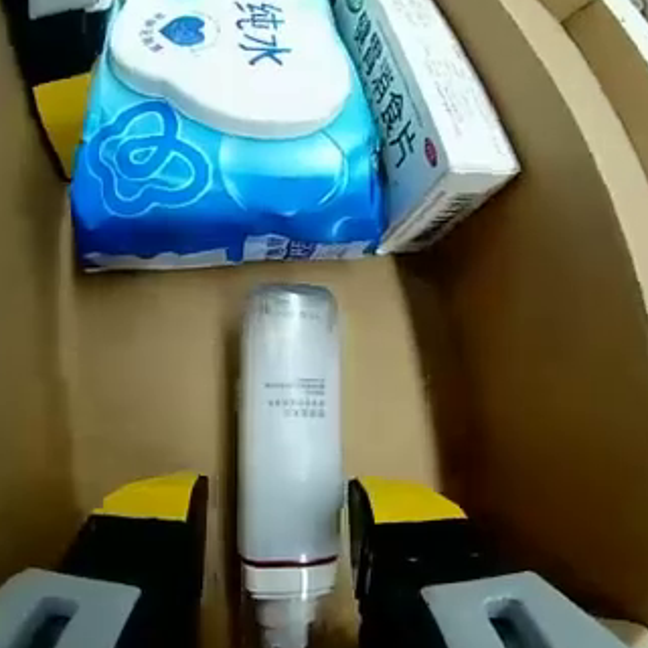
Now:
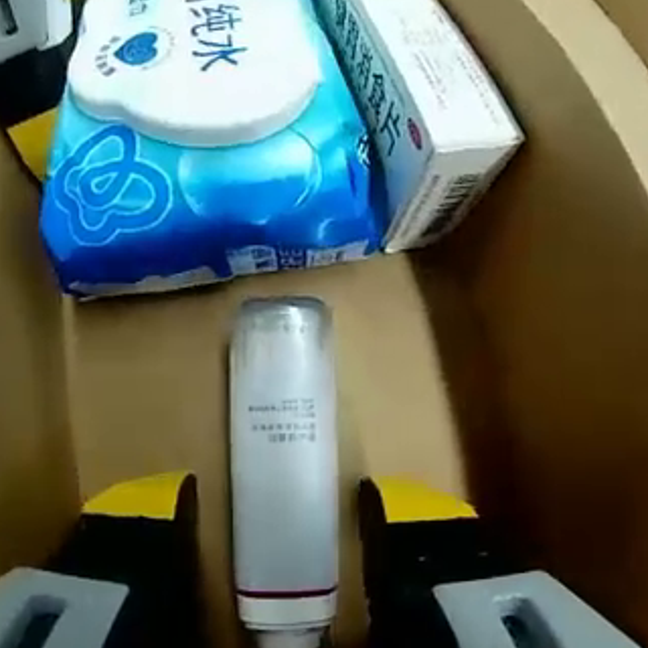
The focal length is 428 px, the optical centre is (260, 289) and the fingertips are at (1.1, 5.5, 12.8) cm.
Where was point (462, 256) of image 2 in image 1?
[444, 265]
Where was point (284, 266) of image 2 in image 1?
[291, 256]
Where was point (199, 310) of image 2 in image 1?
[203, 290]
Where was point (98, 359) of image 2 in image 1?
[101, 331]
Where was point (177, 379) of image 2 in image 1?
[180, 354]
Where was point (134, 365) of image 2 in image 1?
[138, 339]
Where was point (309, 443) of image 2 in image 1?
[318, 419]
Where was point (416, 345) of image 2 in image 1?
[399, 341]
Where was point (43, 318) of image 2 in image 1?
[50, 287]
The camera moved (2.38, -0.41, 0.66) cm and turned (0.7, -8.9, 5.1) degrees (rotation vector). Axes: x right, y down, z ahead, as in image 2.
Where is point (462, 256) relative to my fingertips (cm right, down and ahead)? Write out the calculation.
In image 1: (444, 265)
Lens distortion: large, but it mostly cancels out here
Corrected for the turn = (444, 265) rotated by (-0.7, 8.9, -5.1) degrees = (526, 248)
Disparity in x = 526 - 462 = 64 px
Pixels from centre = 526 - 260 = 266 px
Depth = (focal length * move right - pixels from centre * move ahead) / disparity = (428 * 2.38 - 266 * 0.66) / 64 = (1018.64 - 175.56) / 64 = 843.08 / 64 = 13.2 cm
Right of the camera ~ 6.8 cm
Down from the camera ~ -1.1 cm
From the fingertips = (right, down, depth) - fingertips = (6.8, -1.1, 13.2) - (1.1, 5.5, 12.8) = (5.7, -6.6, 0.4) cm
Between the fingers? no
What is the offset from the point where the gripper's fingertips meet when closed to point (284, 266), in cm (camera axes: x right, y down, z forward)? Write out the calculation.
In image 1: (291, 256)
Lens distortion: small
Corrected for the turn = (291, 256) rotated by (-0.7, 8.9, -5.1) degrees = (356, 255)
Disparity in x = 356 - 284 = 72 px
Pixels from centre = 356 - 260 = 96 px
Depth = (focal length * move right - pixels from centre * move ahead) / disparity = (428 * 2.38 - 96 * 0.66) / 72 = (1018.64 - 63.36) / 72 = 955.28 / 72 = 13.3 cm
Right of the camera = (x - centre x) * depth / focal length = (284 - 260) * 13.3 / 428 = 0.7 cm
Down from the camera = (y - centre y) * depth / focal length = (266 - 289) * 13.3 / 428 = -0.7 cm
From the fingertips = (right, down, depth) - fingertips = (0.7, -0.7, 13.3) - (1.1, 5.5, 12.8) = (-0.4, -6.2, 0.5) cm
Between the fingers? no
